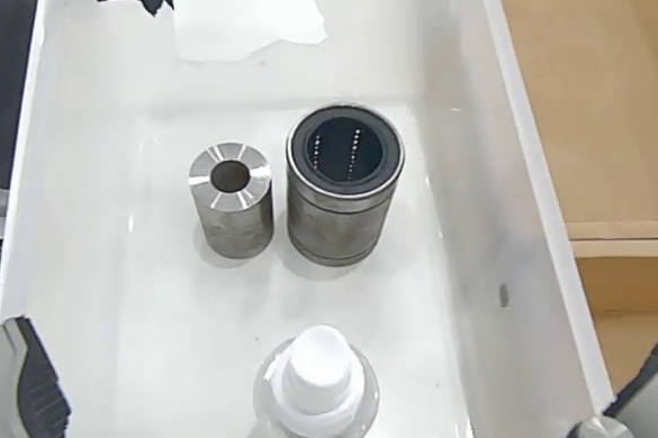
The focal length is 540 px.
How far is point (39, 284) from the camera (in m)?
0.187
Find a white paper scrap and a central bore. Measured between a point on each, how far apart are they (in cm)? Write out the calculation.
White paper scrap: pixel (248, 11), depth: about 26.4 cm
Central bore: pixel (231, 178), depth: about 25.6 cm
Gap across the image: about 8.5 cm
Depth gap = 26.4 - 25.6 = 0.8 cm
Straight-line distance = sqrt(gap across the image^2 + depth gap^2) = sqrt(8.5^2 + 0.8^2) = 8.5 cm
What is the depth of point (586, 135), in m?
0.328
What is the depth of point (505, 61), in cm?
22.4
